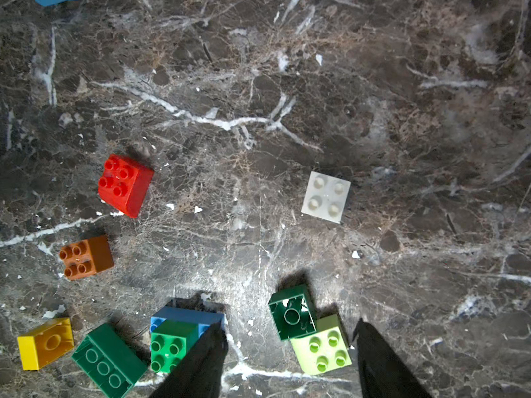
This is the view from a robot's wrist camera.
the dark green brick at (x=291, y=312) distance to camera:
0.190 m
required jaw opening for the white brick at (x=326, y=196):
0.032 m
